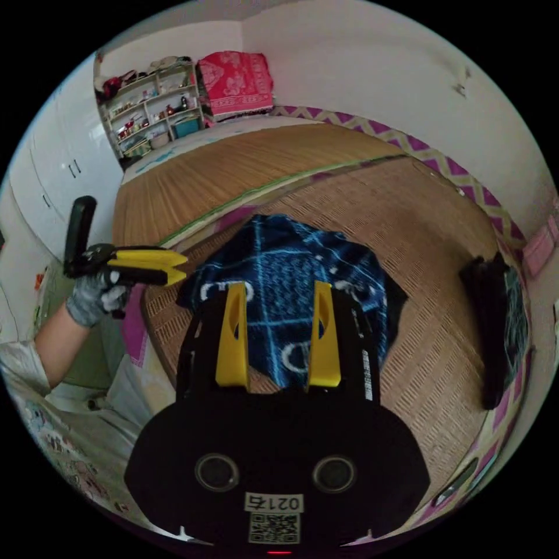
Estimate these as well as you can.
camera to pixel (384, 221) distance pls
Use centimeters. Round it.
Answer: About 43 cm.
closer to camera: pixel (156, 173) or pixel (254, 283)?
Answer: Pixel (254, 283).
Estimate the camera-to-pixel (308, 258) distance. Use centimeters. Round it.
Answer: About 30 cm.
